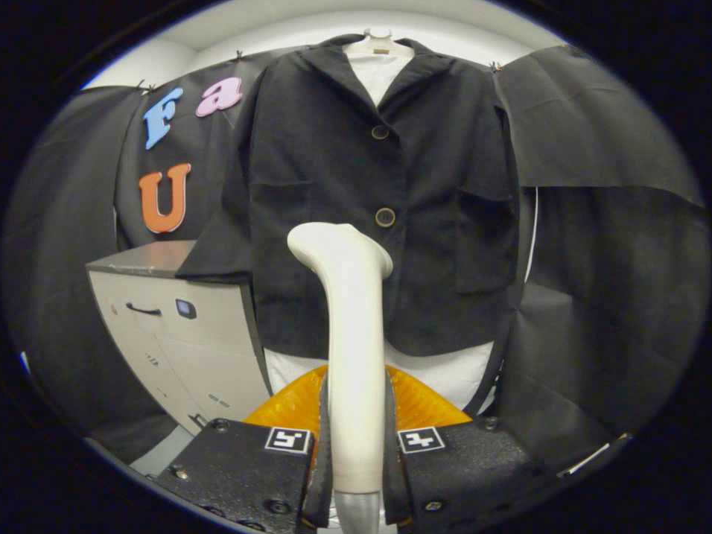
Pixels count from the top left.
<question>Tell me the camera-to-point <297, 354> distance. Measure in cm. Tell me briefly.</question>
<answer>Close to 30.6 centimeters.</answer>
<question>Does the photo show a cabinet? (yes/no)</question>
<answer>yes</answer>
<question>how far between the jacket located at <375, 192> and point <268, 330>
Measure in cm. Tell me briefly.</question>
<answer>Looks like 24.9 centimeters.</answer>
